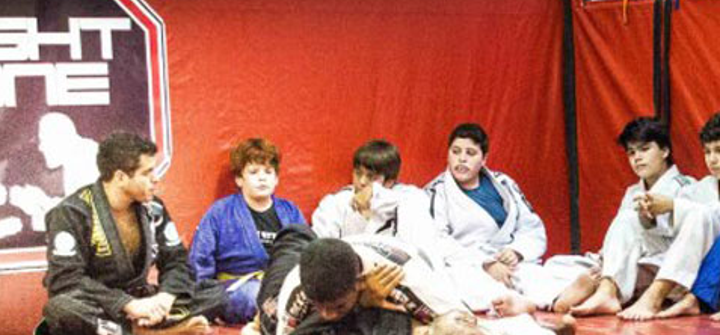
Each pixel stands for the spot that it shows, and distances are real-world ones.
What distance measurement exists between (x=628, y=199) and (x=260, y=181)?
6.02 ft

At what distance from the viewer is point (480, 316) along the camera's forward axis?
7.05m

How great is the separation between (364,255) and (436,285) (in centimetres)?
25

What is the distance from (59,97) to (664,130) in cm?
294

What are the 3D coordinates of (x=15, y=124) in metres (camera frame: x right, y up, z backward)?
(-1.55, 0.19, -6.88)

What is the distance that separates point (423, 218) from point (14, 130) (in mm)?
1954

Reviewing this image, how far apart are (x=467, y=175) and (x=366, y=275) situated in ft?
9.69

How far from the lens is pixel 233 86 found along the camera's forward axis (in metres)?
7.48

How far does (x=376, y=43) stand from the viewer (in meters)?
7.98

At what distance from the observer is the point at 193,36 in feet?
24.1

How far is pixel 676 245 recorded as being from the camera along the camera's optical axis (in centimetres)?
698

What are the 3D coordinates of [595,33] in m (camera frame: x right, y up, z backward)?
(1.30, 0.74, -8.42)

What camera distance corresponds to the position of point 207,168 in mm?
7412

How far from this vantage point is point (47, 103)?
6.94 metres

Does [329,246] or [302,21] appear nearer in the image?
[329,246]

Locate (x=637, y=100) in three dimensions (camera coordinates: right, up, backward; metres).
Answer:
(1.49, 0.36, -8.18)

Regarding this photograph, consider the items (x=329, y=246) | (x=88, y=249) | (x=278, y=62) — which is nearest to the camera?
(x=329, y=246)

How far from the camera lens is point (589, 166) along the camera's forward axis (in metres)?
8.54

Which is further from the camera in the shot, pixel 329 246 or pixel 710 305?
pixel 710 305

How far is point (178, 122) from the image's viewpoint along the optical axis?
7.32m

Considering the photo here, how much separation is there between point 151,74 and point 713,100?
2.83 metres

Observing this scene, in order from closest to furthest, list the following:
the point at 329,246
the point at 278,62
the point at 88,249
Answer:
the point at 329,246, the point at 88,249, the point at 278,62

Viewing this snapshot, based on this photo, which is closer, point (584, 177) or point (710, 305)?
point (710, 305)
